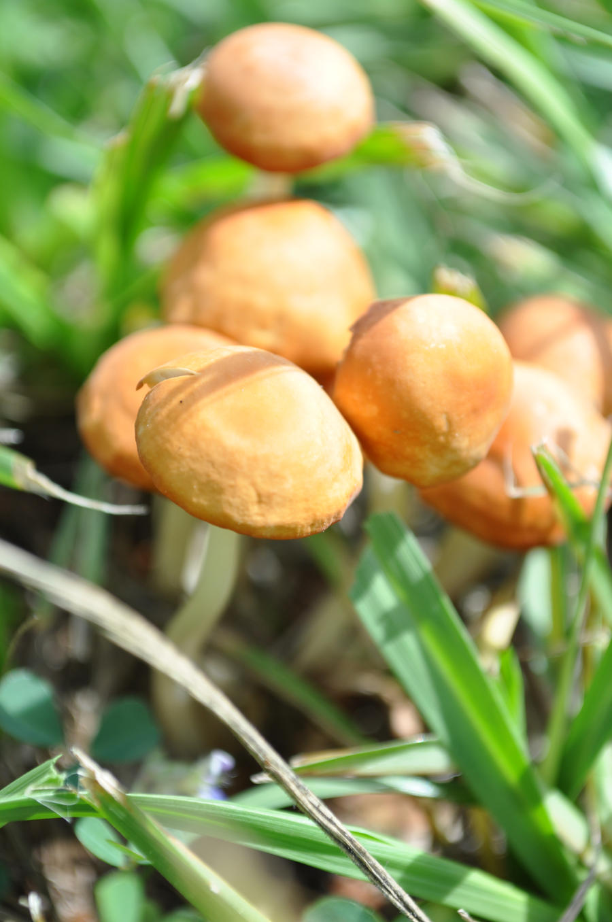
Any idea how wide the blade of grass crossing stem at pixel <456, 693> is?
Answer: 0.008 metres
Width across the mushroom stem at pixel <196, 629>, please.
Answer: 0.005 metres
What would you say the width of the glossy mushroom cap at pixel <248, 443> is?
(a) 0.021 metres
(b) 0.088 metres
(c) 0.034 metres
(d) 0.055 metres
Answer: (a) 0.021 metres
